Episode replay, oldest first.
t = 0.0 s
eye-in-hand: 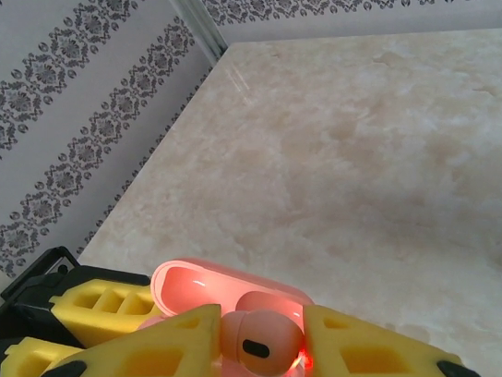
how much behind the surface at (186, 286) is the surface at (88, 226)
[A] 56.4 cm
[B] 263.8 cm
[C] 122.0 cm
A
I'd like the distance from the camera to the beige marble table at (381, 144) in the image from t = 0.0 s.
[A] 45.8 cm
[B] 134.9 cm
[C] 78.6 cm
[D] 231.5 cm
A
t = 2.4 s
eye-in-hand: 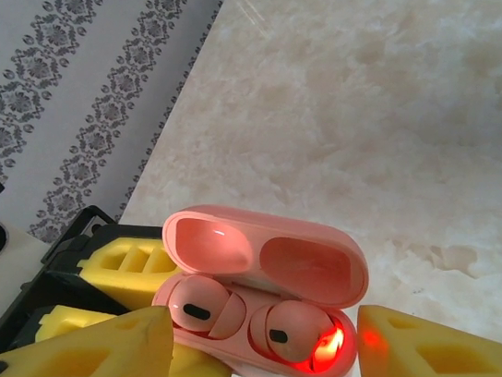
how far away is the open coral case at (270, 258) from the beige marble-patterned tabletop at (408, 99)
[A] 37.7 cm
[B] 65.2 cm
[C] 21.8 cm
A
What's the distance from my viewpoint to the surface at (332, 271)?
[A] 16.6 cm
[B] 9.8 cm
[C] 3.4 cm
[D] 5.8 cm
B
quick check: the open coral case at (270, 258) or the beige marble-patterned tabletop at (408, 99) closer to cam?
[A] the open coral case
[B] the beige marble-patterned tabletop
A
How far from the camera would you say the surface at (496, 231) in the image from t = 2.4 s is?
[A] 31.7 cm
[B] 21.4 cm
A
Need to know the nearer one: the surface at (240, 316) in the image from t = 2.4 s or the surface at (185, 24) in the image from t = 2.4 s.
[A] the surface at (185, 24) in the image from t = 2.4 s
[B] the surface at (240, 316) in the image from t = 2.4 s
B
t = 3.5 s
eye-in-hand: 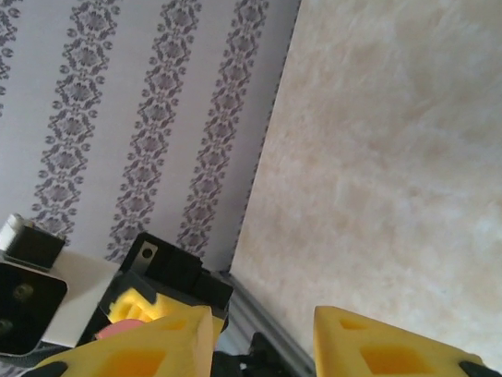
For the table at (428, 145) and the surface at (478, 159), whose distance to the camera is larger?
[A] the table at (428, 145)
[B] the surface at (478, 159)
A
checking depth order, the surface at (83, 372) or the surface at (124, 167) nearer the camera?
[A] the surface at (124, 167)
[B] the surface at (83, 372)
B
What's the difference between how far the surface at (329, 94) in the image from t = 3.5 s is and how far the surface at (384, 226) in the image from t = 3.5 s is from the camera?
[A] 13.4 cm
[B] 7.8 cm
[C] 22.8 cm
A
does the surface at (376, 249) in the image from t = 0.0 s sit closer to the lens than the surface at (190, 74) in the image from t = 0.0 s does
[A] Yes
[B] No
A
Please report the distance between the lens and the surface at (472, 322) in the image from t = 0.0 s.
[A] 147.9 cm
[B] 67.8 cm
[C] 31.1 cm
C
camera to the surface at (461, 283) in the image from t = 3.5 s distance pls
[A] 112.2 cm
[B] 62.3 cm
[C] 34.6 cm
C
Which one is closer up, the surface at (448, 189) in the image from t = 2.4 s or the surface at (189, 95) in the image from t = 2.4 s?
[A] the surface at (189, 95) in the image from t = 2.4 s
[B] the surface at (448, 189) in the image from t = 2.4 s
B
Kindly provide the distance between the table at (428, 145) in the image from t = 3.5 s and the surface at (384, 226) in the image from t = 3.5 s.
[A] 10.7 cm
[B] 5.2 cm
A
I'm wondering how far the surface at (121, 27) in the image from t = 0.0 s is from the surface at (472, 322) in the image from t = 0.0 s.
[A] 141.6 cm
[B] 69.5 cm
B
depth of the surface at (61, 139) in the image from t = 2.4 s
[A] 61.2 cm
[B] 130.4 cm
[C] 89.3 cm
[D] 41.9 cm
A
